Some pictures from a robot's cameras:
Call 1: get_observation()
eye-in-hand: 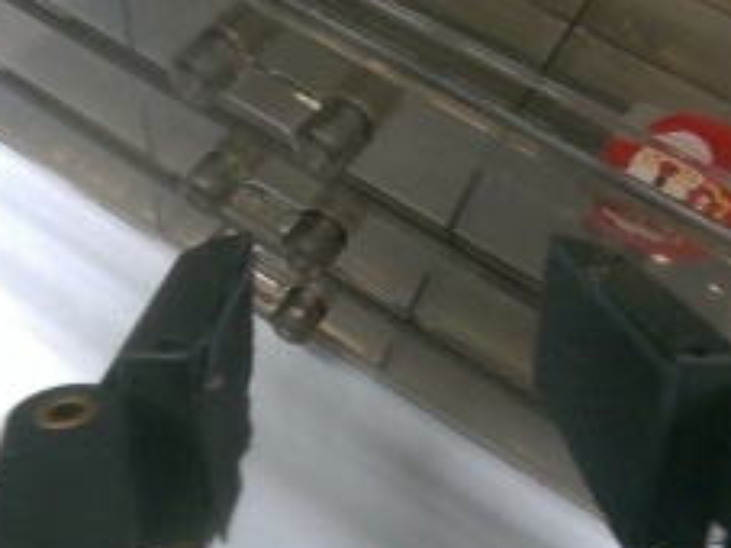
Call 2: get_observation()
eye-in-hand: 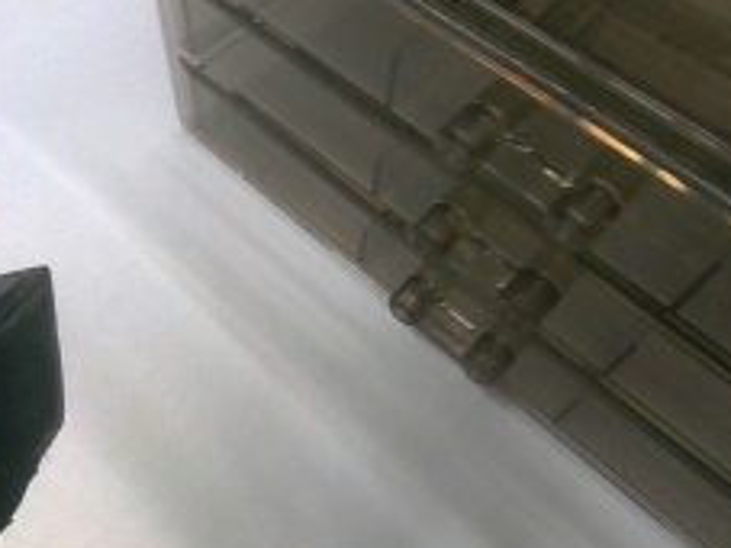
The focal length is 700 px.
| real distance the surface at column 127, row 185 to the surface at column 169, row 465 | 9 cm |
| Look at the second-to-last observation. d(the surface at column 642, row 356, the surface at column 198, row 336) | 5 cm |
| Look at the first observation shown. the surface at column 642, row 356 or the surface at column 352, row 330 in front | the surface at column 642, row 356 |
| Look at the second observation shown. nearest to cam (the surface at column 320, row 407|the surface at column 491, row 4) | the surface at column 491, row 4 |
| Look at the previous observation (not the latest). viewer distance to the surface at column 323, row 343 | 19 cm |
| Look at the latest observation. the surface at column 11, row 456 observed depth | 7 cm |
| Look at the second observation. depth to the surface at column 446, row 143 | 14 cm |
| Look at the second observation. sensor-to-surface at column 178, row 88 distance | 22 cm |
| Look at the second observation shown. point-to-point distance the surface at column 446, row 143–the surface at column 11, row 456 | 10 cm |
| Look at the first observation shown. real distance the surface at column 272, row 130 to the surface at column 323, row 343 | 7 cm |
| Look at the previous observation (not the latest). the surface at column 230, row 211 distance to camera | 15 cm |
